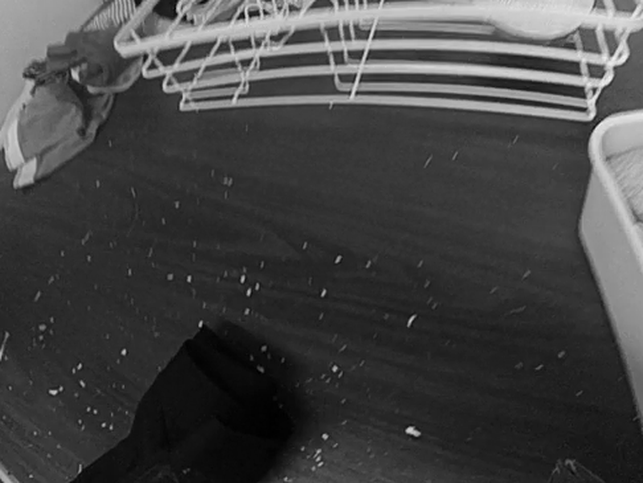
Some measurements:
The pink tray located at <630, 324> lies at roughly 197 mm from the camera.
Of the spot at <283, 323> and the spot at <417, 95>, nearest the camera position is the spot at <283, 323>.
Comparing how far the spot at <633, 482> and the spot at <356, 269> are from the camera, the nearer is the spot at <633, 482>.
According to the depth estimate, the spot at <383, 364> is 263 mm from the camera.
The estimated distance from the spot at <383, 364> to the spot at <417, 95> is 224 mm.
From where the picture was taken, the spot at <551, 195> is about 284 mm away.
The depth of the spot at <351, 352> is 273 mm.
